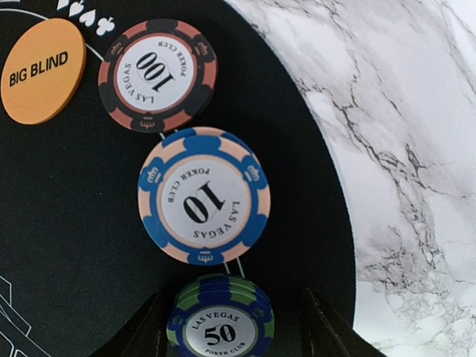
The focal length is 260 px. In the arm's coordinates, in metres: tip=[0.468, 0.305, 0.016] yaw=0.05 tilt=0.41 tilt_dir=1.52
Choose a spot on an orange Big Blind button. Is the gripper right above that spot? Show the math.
Orange Big Blind button: at (43, 68)
Where the gripper would land: (234, 306)
Offset right in the picture ≈ -0.080 m
Offset up in the picture ≈ 0.098 m
Picture right, in the arm's axes = (cos(yaw), sin(yaw)) = (cos(0.05), sin(0.05)) = (0.999, 0.050)
Picture up, in the arm's axes = (-sin(yaw), cos(yaw)) = (-0.050, 0.999)
Move = offset right × picture right + offset up × picture up = -0.080 × (0.999, 0.050) + 0.098 × (-0.050, 0.999) = (-0.085, 0.094) m
Goal = tip + move = (0.468, 0.305) + (-0.085, 0.094) = (0.383, 0.399) m
Distance to move = √((-0.085)² + 0.094²) = 0.127 m
Lined up (within 0.02 m)? 0.127 ≥ 0.02, so no
